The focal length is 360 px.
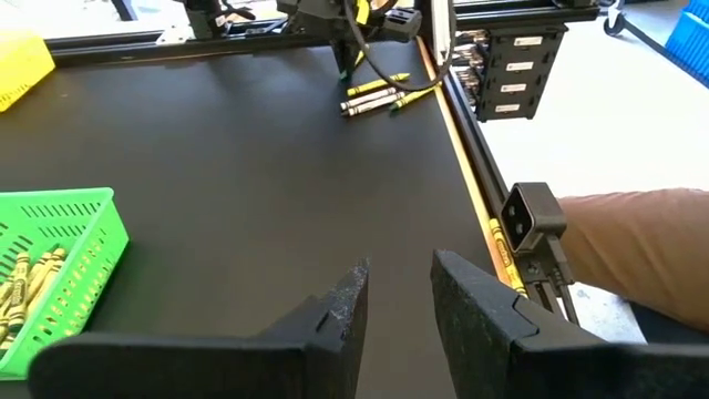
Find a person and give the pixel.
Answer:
(643, 244)

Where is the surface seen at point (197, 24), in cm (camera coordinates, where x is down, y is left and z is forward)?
(-29.0, 26.0, 57.9)

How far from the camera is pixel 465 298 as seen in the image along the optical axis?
7.4 cm

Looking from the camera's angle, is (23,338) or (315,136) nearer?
(23,338)

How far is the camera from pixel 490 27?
1.923ft

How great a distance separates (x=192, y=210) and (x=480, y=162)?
303 mm

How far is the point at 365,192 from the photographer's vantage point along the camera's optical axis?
365mm

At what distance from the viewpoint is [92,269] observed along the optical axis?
28.5 centimetres

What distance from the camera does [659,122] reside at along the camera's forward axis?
1637mm

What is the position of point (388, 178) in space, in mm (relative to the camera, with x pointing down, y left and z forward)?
(-25, -32, 375)

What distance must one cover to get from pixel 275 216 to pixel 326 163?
0.086 metres

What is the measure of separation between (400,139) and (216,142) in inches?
8.73

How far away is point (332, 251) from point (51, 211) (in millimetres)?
254

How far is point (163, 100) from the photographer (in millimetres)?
506

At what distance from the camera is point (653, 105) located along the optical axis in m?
1.724

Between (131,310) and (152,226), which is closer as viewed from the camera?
(131,310)

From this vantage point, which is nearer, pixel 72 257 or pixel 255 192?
pixel 72 257

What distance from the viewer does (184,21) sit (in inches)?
25.09
